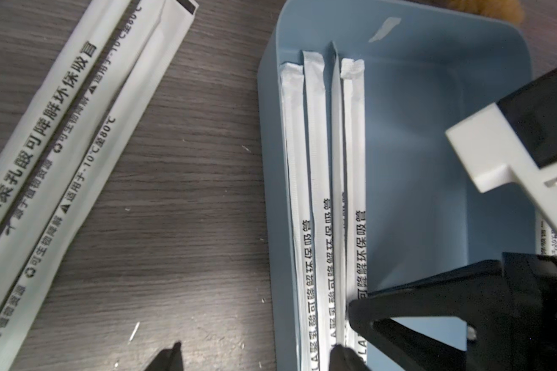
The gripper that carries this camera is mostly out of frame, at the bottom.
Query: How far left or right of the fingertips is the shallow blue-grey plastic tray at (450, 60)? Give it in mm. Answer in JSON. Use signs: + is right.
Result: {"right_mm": 142}
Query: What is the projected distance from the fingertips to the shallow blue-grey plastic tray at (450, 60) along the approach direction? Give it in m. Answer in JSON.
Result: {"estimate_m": 0.160}
